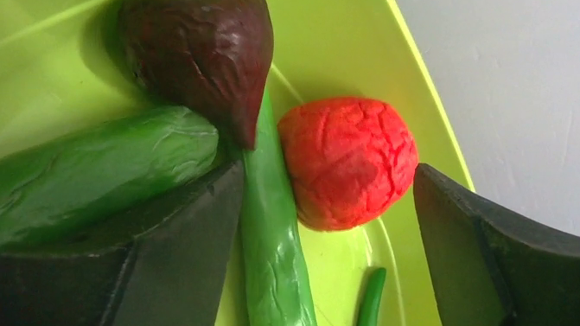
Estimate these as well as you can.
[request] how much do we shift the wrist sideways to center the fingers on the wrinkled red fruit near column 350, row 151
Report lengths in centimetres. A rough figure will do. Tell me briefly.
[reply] About 1 centimetre to the right.
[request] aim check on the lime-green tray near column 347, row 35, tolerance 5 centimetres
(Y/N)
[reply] Y
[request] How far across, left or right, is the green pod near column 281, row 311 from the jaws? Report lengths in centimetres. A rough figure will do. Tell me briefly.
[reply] Approximately 2 centimetres to the left.
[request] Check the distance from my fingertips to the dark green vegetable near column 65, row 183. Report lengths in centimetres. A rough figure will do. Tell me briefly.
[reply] Something like 9 centimetres.
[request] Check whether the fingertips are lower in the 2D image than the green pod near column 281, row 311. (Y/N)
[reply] N.
